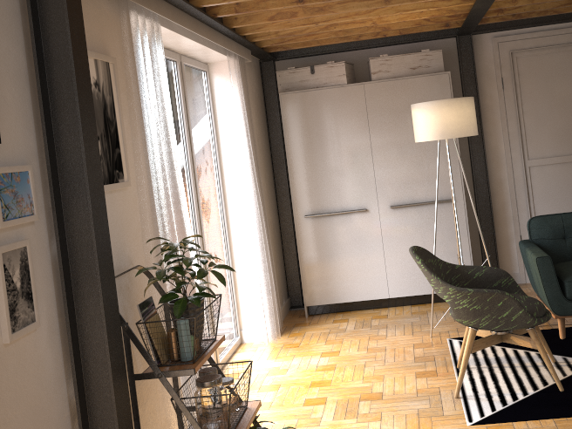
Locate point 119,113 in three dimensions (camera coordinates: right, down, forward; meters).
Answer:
(-0.73, -0.44, 3.40)

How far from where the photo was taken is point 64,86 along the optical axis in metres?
2.67

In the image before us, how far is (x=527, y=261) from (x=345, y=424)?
2.14 meters

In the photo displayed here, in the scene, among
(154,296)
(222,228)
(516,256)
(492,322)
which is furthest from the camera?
(516,256)

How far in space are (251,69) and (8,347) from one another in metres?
4.74

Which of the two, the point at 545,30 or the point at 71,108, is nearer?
the point at 71,108

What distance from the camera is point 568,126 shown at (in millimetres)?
6972

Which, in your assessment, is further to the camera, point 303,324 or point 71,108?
point 303,324

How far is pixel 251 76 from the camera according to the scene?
674cm

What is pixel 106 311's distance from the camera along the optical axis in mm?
2686

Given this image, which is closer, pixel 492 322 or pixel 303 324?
pixel 492 322

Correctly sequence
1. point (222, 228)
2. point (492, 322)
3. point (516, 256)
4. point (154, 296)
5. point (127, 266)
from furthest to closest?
point (516, 256), point (222, 228), point (492, 322), point (154, 296), point (127, 266)

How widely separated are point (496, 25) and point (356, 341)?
10.4ft

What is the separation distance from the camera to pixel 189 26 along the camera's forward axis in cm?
447

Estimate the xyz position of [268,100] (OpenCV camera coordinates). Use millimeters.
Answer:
(-170, -1078, 7278)

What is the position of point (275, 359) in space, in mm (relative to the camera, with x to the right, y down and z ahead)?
(-75, 1044, 5702)

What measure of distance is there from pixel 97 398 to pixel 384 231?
4.30 metres

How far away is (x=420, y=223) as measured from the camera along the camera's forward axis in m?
6.70

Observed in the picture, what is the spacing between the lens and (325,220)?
681 centimetres

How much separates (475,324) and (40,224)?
261 cm

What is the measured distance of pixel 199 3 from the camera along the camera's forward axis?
4.40 metres

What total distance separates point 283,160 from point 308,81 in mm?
842

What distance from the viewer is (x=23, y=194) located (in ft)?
8.22
